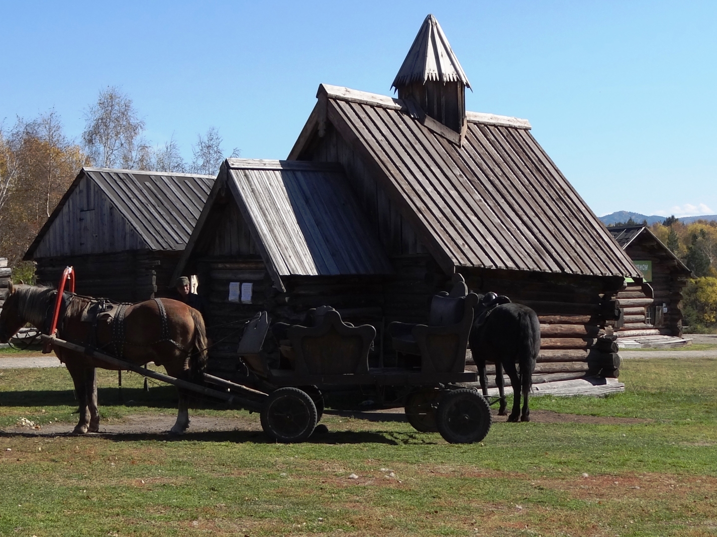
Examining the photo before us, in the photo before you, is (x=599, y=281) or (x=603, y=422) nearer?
(x=603, y=422)

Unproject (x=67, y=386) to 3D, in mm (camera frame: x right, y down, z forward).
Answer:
(-5727, 2319, 17050)

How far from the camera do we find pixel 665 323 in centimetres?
4048

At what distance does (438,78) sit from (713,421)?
919cm

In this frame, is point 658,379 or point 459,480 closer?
point 459,480

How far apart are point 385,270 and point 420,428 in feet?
14.6

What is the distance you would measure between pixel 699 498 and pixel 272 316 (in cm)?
815

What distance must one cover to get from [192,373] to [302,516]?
4.98m

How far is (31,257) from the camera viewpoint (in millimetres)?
29321

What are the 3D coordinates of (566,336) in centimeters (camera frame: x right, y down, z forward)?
(427, 140, 1782)

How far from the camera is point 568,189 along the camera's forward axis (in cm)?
1941

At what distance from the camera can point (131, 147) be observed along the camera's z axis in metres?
52.0

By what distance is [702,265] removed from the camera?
217 feet

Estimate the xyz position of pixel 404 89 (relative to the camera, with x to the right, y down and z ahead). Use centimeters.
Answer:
(103, -399, 1927)

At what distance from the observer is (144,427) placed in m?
12.1

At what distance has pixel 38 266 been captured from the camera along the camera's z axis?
96.4 feet

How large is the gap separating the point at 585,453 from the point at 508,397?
5.68 meters

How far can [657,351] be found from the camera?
33.4 metres

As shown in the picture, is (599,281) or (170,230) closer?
(599,281)

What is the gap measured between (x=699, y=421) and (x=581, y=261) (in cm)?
435

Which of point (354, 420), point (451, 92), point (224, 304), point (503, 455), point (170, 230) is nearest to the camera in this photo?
point (503, 455)

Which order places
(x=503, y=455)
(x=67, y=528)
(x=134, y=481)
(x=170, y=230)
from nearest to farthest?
1. (x=67, y=528)
2. (x=134, y=481)
3. (x=503, y=455)
4. (x=170, y=230)

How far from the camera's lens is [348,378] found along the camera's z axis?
10.5 m
